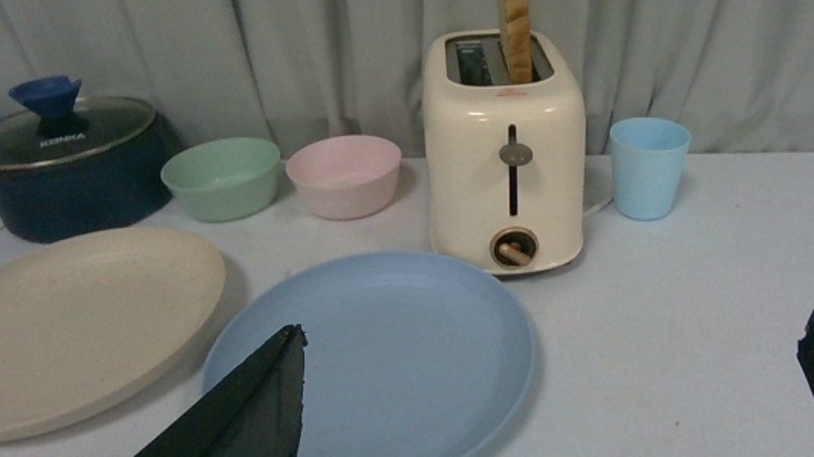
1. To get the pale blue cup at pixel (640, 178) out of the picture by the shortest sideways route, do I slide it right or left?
right
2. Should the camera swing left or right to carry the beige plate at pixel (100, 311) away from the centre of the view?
right
